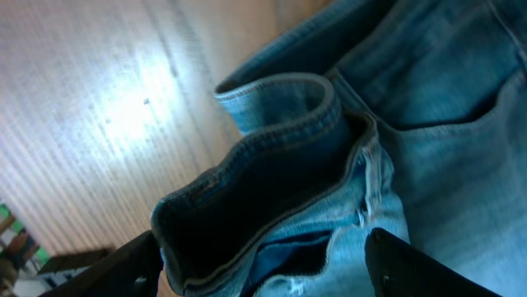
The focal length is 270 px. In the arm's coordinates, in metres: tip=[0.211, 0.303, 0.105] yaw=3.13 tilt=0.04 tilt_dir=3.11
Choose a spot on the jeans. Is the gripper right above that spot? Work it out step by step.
Jeans: pixel (375, 103)
Spot straight below the gripper: (258, 125)
Gap right in the picture ≈ 0.083 m
Gap up in the picture ≈ 0.018 m
Picture right, in the arm's axes = (cos(yaw), sin(yaw)) = (cos(3.13), sin(3.13)) = (-1.000, 0.012)
Picture up, in the arm's axes = (-sin(yaw), cos(yaw)) = (-0.012, -1.000)
Move = gap right * picture right + gap up * picture up = 0.083 * (-1.000, 0.012) + 0.018 * (-0.012, -1.000) = (-0.083, -0.017) m
New position = tip + move = (0.211, 0.303) + (-0.083, -0.017) = (0.128, 0.286) m
Length of the move = sqrt((-0.083)^2 + (-0.017)^2) = 0.085 m
Lined up (within 0.02 m)? 0.085 >= 0.02, so no
